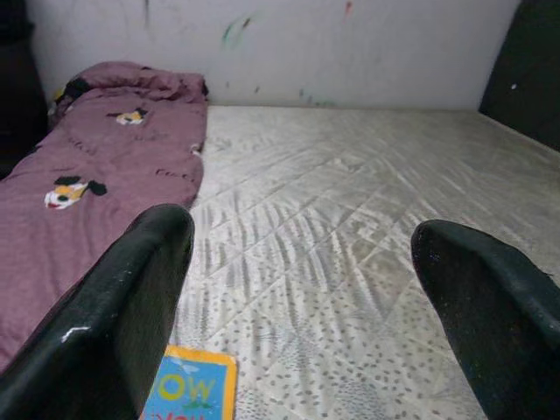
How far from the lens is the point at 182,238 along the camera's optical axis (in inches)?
3.71

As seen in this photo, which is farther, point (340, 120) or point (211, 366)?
point (340, 120)

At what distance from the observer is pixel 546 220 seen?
0.826m

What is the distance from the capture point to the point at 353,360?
47.9cm

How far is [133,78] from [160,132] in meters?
0.325

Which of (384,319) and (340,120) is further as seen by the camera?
(340,120)

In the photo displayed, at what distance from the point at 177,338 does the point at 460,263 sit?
1.550 feet

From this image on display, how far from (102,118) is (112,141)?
0.172 m

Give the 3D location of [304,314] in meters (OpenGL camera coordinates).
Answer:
(0.033, -0.158, -0.538)

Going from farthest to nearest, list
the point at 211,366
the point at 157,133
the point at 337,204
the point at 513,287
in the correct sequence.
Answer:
the point at 157,133
the point at 337,204
the point at 211,366
the point at 513,287

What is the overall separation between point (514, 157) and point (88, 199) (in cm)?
122.7

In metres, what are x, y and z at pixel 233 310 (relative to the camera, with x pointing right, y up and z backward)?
(-0.074, -0.151, -0.536)

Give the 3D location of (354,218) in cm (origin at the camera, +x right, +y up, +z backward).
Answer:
(15.5, -1.9, -77.2)

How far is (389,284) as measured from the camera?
607 mm

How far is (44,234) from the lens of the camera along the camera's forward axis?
24.23 inches

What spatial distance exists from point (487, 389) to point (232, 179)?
826 millimetres

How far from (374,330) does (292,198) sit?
1.241ft

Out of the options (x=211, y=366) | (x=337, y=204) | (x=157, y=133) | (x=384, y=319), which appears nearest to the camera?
(x=211, y=366)

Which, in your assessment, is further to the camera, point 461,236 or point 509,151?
point 509,151

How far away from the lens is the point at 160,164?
0.854m

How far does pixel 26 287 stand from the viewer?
0.508m

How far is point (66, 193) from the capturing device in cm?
73.4

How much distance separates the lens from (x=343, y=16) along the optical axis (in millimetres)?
1287
